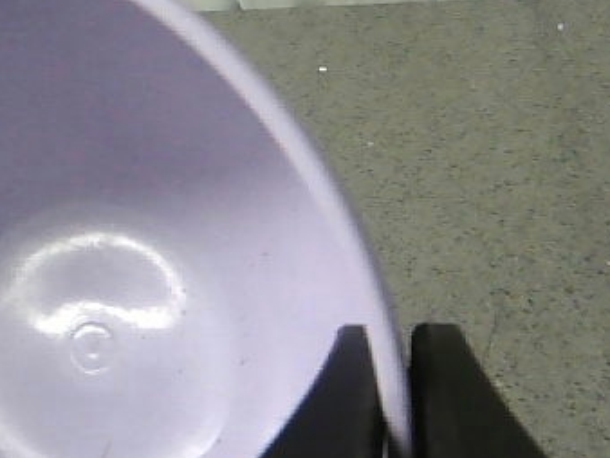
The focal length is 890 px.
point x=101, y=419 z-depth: 17.5 centimetres
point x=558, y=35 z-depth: 73.7 centimetres
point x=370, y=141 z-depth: 73.1 centimetres
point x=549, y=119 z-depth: 67.2 centimetres
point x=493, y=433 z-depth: 8.8 centimetres
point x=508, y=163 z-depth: 65.8 centimetres
